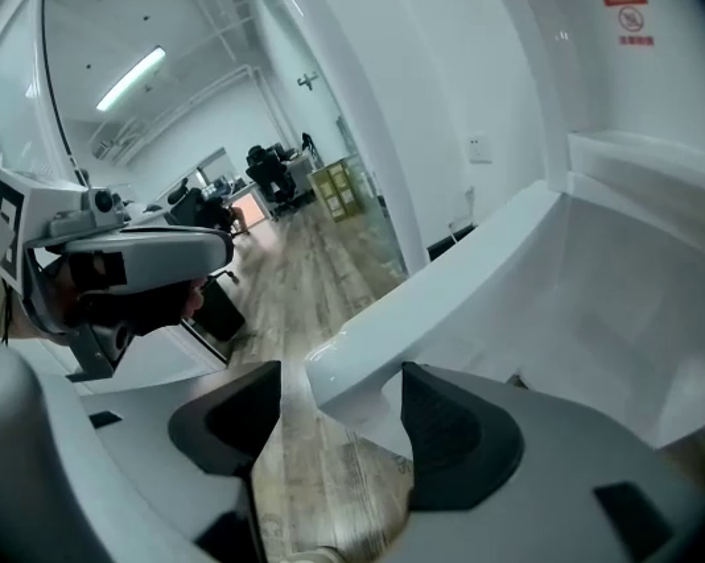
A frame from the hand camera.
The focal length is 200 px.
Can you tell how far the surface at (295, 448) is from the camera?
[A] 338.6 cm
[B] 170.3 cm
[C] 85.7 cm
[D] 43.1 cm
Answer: D
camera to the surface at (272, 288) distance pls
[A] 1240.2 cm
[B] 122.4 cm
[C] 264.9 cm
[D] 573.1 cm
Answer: B
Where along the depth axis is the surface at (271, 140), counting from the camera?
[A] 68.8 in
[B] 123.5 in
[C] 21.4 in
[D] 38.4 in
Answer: B
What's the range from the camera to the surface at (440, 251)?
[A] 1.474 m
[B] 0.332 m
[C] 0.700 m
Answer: C
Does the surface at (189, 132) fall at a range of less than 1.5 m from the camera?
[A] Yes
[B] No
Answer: B
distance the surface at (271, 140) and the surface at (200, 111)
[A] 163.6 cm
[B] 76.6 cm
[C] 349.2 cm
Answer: A
